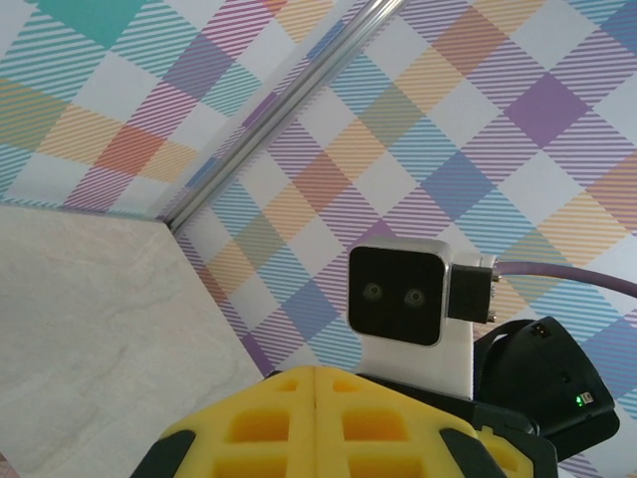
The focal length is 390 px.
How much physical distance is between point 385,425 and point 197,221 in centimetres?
83.6

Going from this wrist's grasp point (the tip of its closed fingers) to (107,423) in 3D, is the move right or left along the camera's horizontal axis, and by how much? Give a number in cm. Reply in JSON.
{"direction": "left", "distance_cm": 22.8}

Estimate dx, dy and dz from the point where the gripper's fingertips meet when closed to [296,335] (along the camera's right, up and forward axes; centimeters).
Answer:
(-3.3, -15.0, 67.1)

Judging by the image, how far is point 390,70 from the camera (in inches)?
28.15

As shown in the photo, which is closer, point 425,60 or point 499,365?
point 499,365

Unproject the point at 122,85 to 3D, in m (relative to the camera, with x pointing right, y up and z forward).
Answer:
(-0.259, 0.212, 0.529)

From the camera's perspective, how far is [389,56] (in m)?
0.716

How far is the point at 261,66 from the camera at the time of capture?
2.192 ft

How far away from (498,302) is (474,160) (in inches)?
9.39

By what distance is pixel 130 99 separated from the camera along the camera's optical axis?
55.5 cm

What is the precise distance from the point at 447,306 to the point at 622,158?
1.982ft

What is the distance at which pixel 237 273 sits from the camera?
2.693ft

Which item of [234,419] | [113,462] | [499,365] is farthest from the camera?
[113,462]

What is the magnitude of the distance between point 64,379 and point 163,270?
29.0cm

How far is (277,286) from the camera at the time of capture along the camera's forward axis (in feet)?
2.575

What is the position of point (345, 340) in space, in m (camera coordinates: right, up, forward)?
(0.062, -0.185, 0.726)

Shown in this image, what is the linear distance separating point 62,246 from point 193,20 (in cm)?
36.4

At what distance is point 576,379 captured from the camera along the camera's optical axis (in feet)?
0.653

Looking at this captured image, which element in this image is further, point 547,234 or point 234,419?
point 547,234

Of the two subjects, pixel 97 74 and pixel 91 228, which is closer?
pixel 97 74

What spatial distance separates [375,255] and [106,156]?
0.580 meters

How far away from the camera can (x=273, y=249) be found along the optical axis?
792 millimetres

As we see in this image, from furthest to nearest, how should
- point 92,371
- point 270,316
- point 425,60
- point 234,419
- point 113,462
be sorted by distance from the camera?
point 270,316 → point 425,60 → point 92,371 → point 113,462 → point 234,419

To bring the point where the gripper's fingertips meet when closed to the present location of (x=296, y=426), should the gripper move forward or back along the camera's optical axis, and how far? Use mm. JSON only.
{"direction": "back", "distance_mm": 28}

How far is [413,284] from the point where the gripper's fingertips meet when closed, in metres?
0.082

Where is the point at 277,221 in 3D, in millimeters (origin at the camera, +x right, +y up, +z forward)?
(-72, 38, 791)

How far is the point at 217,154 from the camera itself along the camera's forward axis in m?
0.790
